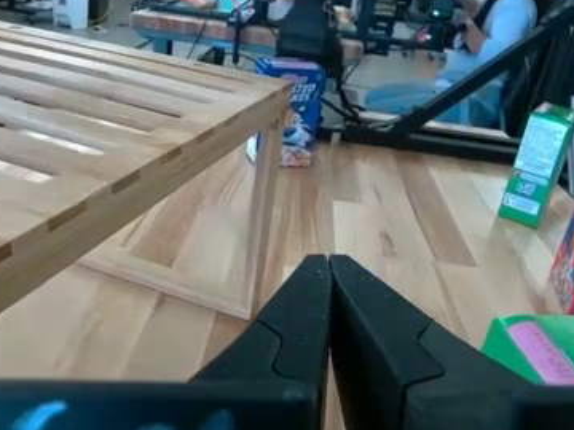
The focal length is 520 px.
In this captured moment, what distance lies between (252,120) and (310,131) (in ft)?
1.207

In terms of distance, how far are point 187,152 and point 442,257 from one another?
34.2 cm

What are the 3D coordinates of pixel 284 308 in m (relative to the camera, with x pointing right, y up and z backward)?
(0.000, -0.014, -0.079)

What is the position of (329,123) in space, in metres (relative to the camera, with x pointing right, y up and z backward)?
(0.060, 0.131, -0.734)

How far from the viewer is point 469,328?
0.390 m

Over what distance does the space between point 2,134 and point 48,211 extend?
0.054 meters

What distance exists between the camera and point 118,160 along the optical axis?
0.560 feet

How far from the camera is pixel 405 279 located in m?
0.440

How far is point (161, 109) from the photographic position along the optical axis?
0.227 m

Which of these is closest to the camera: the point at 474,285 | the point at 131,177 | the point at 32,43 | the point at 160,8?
the point at 131,177

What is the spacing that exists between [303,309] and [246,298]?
288 millimetres

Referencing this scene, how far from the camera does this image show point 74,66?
267 mm

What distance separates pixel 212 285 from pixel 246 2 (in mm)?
1758

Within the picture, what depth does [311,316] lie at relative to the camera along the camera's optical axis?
76mm

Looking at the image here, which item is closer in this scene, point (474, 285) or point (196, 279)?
point (196, 279)

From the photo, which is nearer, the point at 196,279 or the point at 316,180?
the point at 196,279

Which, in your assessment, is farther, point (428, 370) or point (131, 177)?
point (131, 177)

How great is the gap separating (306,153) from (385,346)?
570 mm

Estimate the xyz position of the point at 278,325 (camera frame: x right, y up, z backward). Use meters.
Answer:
(-0.001, -0.015, -0.073)

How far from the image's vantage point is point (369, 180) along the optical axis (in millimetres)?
623

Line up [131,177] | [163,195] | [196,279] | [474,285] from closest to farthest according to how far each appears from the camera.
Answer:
1. [131,177]
2. [163,195]
3. [196,279]
4. [474,285]

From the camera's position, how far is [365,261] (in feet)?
1.495

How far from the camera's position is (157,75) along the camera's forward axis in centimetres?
28.0
